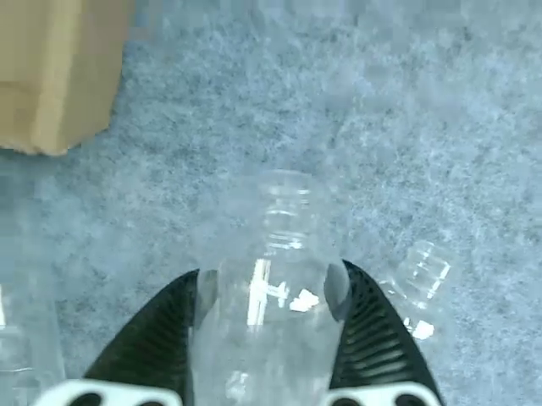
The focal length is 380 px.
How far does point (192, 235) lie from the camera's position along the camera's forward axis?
154mm

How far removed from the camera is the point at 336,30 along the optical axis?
12.9 cm

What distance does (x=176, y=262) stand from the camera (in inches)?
6.23

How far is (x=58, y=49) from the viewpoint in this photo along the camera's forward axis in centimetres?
9.1

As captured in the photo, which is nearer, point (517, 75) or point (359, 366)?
point (359, 366)

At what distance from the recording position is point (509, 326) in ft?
0.564

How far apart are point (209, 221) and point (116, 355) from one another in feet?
0.245

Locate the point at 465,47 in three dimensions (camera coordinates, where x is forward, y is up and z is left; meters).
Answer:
(0.132, 0.054, -0.063)

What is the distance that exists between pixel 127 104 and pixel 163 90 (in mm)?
14

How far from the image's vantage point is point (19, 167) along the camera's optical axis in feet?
0.471

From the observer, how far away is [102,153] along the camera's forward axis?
14.2 centimetres

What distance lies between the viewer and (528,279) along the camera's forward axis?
164mm

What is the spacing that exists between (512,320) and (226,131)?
0.150 meters

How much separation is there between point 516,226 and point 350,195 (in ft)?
0.229

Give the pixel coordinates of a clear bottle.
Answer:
(284, 212)

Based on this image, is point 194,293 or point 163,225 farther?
point 163,225

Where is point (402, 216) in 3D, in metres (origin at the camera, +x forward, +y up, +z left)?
(0.153, -0.005, -0.049)

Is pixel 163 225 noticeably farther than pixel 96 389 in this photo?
Yes
